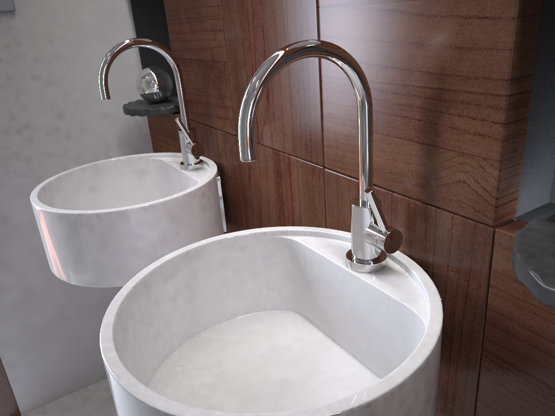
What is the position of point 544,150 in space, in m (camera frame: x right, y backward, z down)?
(0.31, -0.56, -0.07)

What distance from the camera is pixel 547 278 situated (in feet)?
1.32

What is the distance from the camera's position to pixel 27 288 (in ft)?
4.98

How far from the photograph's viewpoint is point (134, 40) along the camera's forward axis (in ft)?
3.36

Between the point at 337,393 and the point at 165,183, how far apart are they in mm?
816

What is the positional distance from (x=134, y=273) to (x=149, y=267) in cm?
30

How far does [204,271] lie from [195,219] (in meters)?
0.26

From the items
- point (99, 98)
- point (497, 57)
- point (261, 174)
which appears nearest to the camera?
point (497, 57)

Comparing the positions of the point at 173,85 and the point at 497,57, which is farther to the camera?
the point at 173,85

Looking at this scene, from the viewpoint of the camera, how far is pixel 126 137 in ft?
5.08

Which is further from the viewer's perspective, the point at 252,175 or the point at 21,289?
the point at 21,289

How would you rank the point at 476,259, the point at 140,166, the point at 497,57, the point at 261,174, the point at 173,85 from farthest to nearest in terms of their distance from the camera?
the point at 173,85 > the point at 140,166 > the point at 261,174 > the point at 476,259 > the point at 497,57

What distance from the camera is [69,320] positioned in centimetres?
162

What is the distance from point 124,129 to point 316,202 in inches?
36.4

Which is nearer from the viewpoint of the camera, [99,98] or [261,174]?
[261,174]

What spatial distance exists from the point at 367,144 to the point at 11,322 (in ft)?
4.57

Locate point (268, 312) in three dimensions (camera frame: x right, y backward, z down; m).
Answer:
(-0.02, -0.84, 0.18)

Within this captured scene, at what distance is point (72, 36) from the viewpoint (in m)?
1.38

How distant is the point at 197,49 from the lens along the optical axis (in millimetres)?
1093

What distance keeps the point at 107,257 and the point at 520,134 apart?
30.1 inches

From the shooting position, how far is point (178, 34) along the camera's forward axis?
3.82ft

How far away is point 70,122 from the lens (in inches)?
56.9

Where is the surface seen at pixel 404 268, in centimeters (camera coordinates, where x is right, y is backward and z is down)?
(17, -66, 8)
